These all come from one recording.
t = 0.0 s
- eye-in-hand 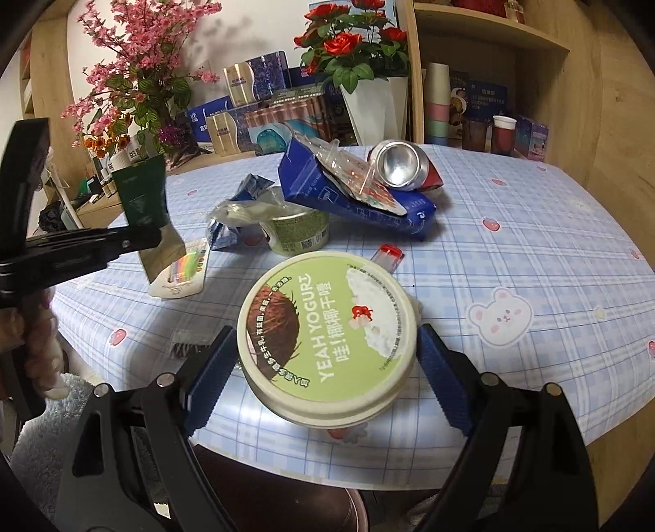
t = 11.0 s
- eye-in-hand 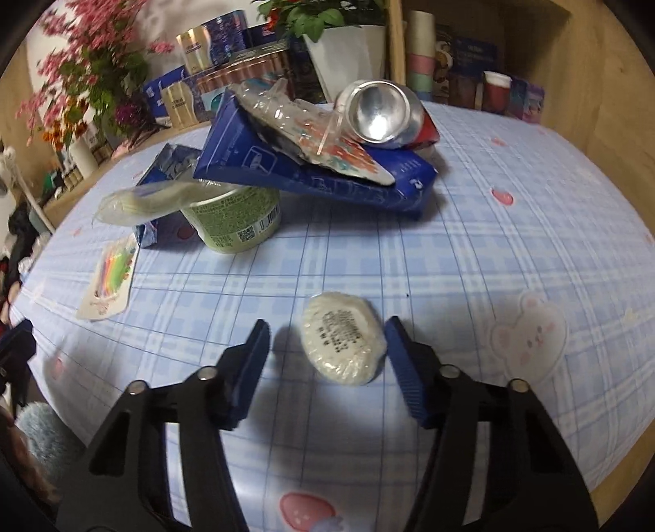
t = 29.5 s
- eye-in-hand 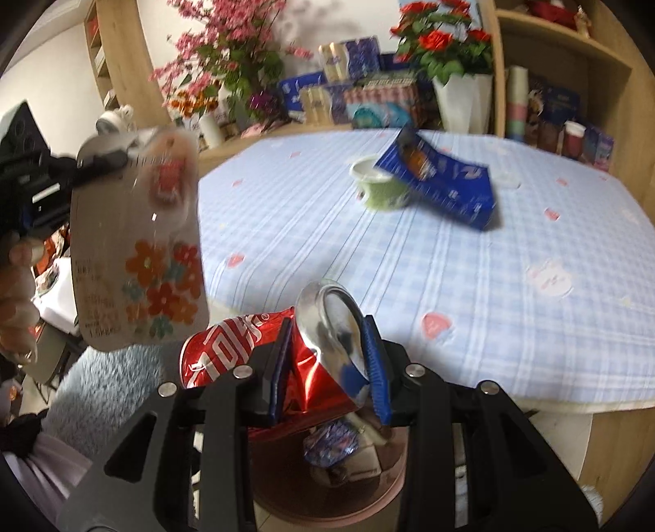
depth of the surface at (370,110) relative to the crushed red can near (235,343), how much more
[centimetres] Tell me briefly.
That's about 48.6 cm.

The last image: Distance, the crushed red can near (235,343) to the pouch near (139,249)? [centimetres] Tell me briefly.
Approximately 9.2 cm.

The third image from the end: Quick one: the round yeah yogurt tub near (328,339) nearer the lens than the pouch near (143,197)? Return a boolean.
true

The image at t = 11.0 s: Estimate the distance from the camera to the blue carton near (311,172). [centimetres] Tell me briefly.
The depth is 11.5 cm.

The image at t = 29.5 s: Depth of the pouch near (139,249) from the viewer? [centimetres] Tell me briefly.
About 13.4 cm from the camera.

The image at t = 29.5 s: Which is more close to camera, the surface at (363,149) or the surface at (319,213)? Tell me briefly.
I'd say the surface at (319,213).

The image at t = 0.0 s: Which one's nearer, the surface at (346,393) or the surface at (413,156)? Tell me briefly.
The surface at (346,393) is in front.

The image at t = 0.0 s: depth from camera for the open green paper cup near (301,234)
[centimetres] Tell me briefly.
Roughly 24.5 cm.

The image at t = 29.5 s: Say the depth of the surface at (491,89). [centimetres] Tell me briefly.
43.1 cm.

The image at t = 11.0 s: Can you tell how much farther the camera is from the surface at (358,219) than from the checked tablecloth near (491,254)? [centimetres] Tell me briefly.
Estimated 3.6 cm.

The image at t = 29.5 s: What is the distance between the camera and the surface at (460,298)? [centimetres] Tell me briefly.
21.0 cm from the camera.

